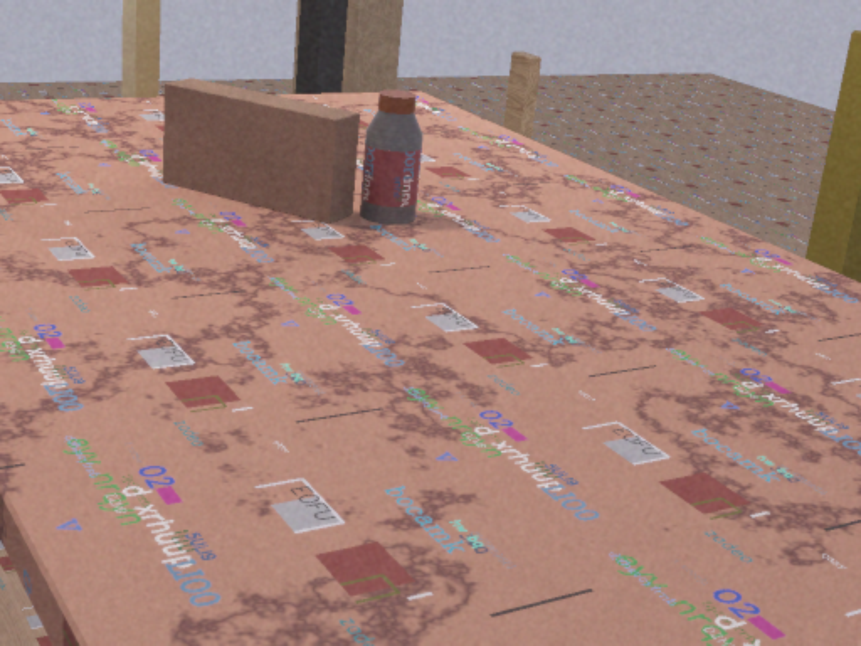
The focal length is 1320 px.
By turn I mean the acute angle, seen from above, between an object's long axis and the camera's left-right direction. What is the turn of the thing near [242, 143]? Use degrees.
28
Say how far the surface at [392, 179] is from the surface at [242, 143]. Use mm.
126
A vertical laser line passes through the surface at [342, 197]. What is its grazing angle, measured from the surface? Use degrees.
0
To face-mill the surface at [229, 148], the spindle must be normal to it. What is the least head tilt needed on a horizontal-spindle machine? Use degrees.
0
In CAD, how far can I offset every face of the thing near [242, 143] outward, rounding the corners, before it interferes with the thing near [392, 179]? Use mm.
6
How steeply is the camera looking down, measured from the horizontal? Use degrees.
21
